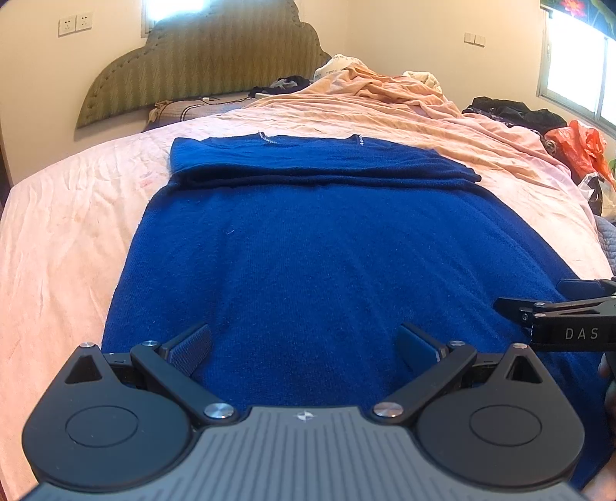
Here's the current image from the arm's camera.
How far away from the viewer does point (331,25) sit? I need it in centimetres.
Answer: Approx. 175.9 cm.
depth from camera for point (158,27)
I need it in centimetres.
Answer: Approx. 91.9 cm.
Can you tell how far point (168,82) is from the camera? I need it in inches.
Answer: Approx. 44.0 in.
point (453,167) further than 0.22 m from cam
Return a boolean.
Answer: True
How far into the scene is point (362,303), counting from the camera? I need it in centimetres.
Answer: Approx. 15.9 cm.
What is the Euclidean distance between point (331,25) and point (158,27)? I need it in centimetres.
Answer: Approx. 145.6 cm.
